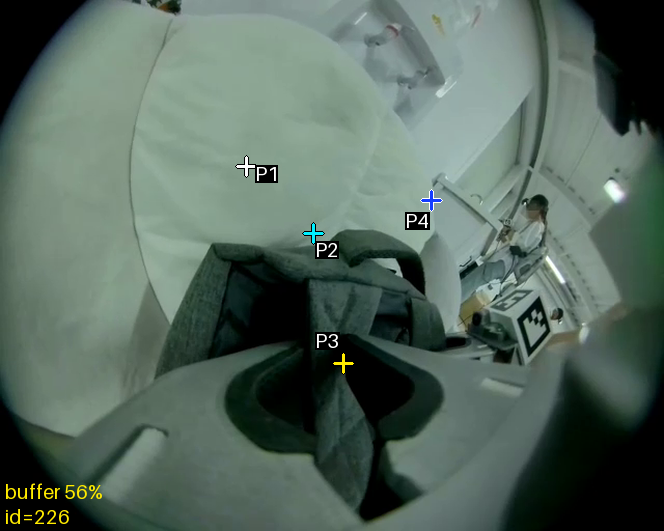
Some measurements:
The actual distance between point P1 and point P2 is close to 0.074 m.
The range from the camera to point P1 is 0.079 m.
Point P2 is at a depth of 0.135 m.
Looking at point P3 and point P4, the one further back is point P4.
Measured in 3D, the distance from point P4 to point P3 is 0.286 m.
